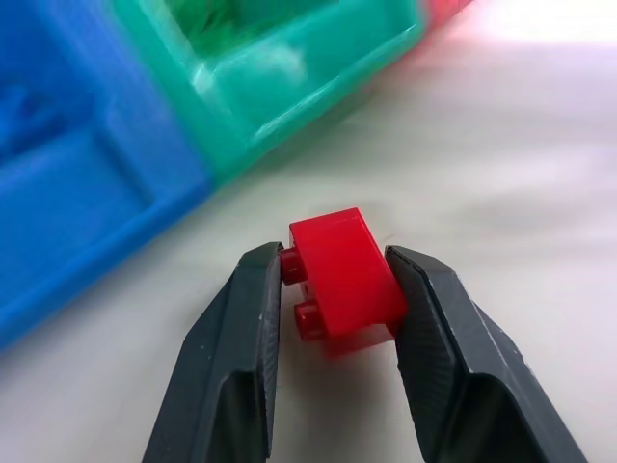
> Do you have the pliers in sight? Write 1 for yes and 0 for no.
0
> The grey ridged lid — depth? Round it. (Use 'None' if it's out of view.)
None
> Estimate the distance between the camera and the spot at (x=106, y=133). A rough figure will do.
About 76 mm
